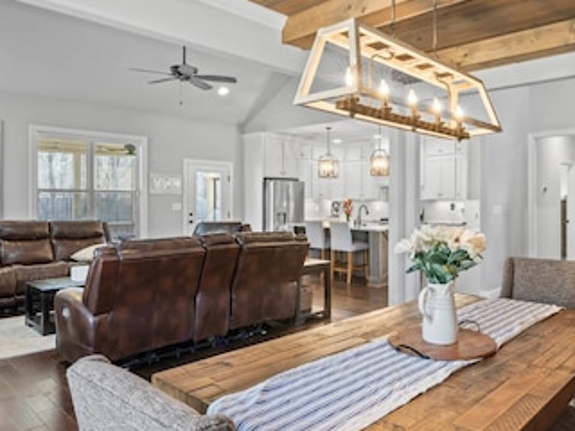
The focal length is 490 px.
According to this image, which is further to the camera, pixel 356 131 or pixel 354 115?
pixel 356 131

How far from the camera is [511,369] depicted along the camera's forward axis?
1.60 metres

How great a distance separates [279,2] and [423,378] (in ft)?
8.75

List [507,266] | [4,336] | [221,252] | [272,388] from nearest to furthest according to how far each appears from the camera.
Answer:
[272,388]
[507,266]
[221,252]
[4,336]

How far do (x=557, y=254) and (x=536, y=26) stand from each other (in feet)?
14.6

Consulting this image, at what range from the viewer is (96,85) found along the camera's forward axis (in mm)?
7449

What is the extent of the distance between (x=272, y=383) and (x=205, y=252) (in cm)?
247

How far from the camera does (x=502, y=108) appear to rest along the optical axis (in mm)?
5606

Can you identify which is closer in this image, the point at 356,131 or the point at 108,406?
the point at 108,406

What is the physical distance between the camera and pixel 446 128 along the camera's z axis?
8.04 feet

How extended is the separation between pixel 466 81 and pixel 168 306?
8.89 feet

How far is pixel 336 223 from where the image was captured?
22.8 feet

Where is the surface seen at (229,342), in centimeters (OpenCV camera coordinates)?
(-48, 111, 448)

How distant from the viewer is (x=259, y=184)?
9.36 m

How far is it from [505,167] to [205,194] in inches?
211

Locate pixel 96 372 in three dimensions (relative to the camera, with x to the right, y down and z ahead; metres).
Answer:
(-0.35, 0.30, 1.00)

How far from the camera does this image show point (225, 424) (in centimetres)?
80

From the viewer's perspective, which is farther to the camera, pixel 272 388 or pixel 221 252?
pixel 221 252

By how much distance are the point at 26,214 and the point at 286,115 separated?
4.18 m

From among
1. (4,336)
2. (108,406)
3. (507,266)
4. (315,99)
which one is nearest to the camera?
(108,406)

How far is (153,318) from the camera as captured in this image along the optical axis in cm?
385

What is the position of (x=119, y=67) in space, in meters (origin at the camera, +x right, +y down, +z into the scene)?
(-2.29, -2.09, 7.17)

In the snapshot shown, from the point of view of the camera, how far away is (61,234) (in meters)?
6.85
